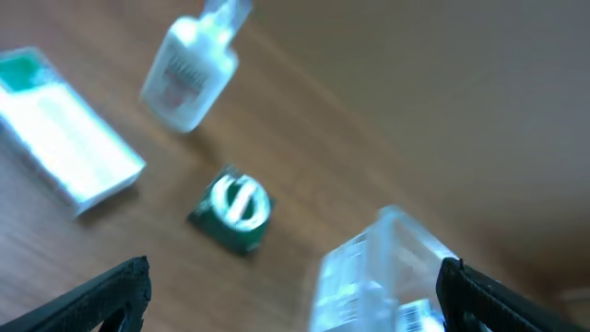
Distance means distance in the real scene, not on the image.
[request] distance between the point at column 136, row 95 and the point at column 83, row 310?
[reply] approx. 275 millimetres
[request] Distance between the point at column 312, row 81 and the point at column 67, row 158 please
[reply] approx. 464 millimetres
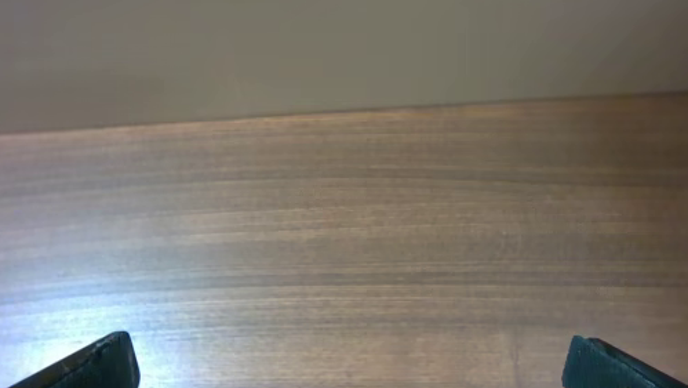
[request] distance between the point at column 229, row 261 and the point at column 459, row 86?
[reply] approx. 343 millimetres
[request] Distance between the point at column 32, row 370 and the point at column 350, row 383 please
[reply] approx. 321 millimetres
